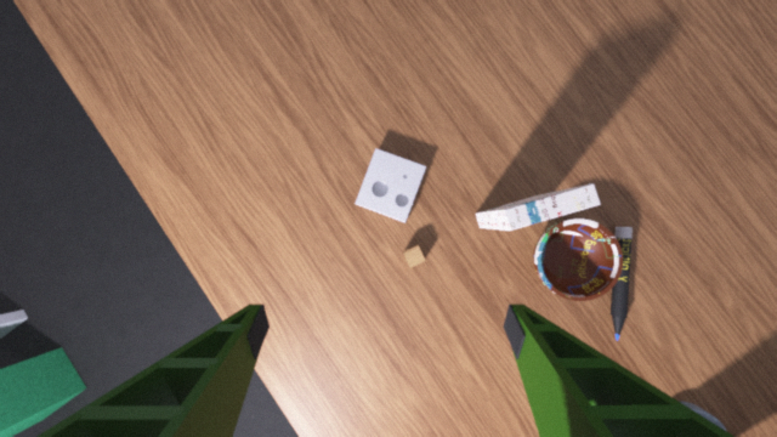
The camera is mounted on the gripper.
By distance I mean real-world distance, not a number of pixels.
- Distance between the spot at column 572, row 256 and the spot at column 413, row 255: 0.210 meters
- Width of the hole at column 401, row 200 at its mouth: 0.018 meters
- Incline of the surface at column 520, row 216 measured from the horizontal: 0°
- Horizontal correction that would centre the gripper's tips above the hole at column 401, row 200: 0.066 meters
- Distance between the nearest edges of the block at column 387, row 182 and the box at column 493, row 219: 0.085 meters
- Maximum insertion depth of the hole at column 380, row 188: 0.012 meters
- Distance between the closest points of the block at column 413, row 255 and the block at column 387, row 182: 0.034 meters
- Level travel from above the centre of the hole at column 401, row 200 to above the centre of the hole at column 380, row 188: 0.033 meters
